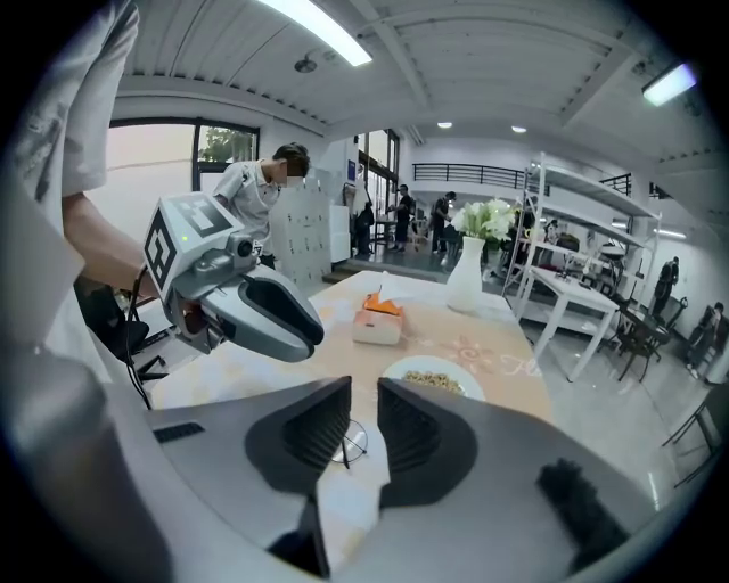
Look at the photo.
How distant is the surface at [408, 437] from the surface at [442, 270]?
=> My estimate is 319.7 centimeters.
Compute the depth of the surface at [350, 195] in camera coordinates.
=> I'd estimate 311.2 centimeters.
Estimate the distance between the camera and the surface at [442, 270].
=> Approximately 293.9 centimeters.
